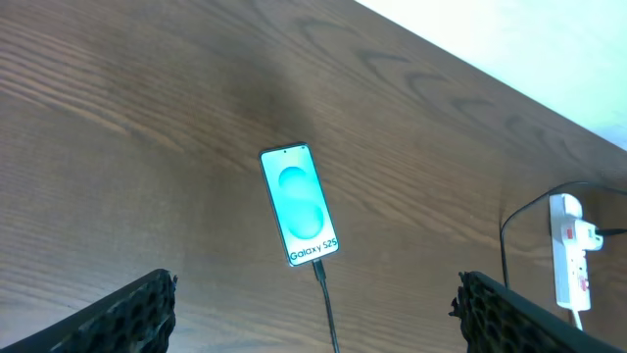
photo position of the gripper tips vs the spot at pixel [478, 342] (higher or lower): Higher.
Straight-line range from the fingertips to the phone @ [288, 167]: 31.6 cm.
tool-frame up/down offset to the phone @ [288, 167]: Down: 9.5 cm.
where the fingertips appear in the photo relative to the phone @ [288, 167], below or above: Below.
